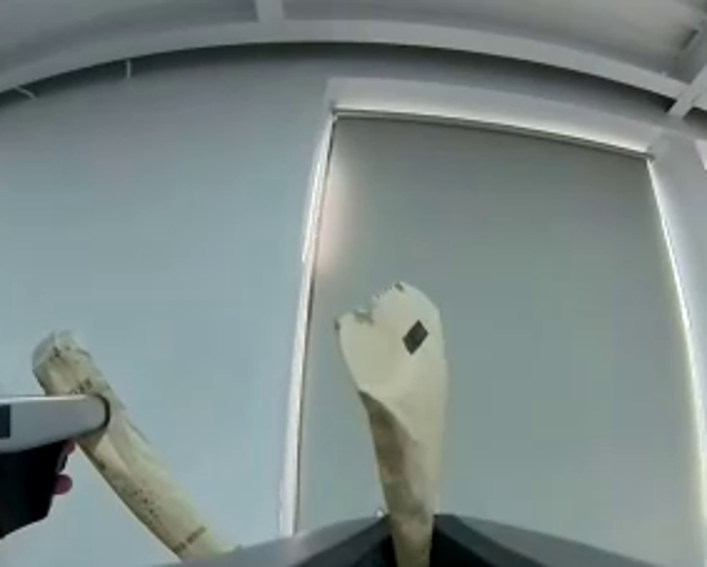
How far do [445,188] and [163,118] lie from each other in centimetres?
122.7

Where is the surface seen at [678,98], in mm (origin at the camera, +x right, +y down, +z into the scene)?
(1536, -969, 1368)

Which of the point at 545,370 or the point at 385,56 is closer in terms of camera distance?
the point at 545,370

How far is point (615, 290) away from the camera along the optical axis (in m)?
1.29

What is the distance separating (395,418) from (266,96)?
1707mm

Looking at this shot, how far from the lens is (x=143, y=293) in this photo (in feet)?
3.92

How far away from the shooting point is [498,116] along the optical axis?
62.90 inches

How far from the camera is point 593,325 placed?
1.23 m

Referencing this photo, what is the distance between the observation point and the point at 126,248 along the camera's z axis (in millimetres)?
1271

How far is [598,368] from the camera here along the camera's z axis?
115.9 cm

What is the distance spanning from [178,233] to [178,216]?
7.4 cm

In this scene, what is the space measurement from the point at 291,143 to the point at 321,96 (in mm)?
283

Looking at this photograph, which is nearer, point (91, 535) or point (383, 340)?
point (383, 340)

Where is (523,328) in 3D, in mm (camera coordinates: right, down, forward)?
(598, 153, 1237)

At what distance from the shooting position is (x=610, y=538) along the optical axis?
90.7 cm

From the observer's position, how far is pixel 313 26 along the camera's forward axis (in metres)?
1.44

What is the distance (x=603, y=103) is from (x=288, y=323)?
1711mm

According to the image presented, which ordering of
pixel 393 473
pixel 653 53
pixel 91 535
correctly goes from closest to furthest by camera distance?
pixel 393 473 → pixel 91 535 → pixel 653 53

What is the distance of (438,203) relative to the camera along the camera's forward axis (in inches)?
57.80

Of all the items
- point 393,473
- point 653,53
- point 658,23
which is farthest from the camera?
point 653,53

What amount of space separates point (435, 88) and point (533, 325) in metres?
1.08

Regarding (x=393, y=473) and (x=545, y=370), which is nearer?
(x=393, y=473)

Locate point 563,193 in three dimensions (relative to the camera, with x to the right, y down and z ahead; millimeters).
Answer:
(904, -416, 1488)
